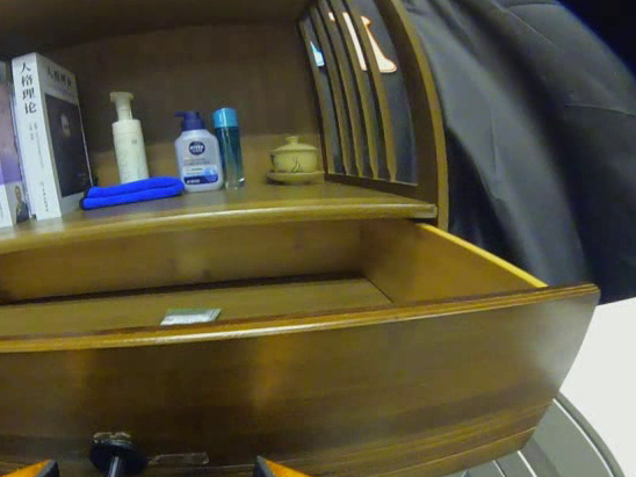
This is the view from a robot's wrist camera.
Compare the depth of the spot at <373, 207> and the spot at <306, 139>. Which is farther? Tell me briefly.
The spot at <306, 139>.

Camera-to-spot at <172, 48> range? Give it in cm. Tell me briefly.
Close to 57.9 cm.

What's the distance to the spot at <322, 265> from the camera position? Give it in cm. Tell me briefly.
About 49.5 cm.

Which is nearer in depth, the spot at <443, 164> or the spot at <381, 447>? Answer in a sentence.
The closer one is the spot at <381, 447>.

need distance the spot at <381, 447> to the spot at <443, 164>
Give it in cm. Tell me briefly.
Best guess: 28.8 cm.

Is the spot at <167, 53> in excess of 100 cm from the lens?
No

